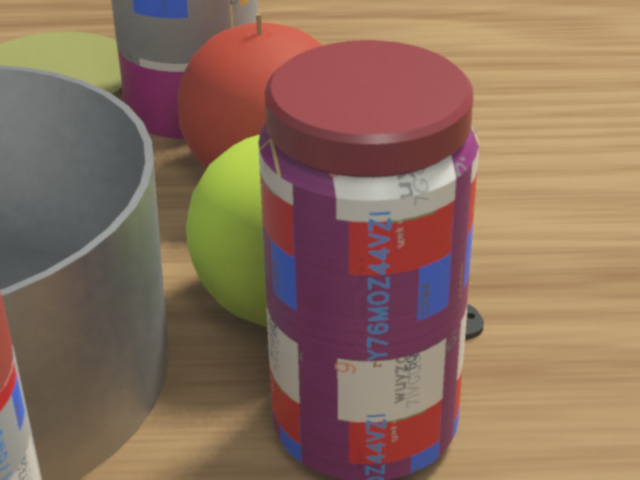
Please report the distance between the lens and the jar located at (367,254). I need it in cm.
~37 centimeters
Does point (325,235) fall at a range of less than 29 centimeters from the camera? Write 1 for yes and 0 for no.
0
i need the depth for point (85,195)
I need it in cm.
~52 centimeters
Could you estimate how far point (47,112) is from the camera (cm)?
~51 centimeters
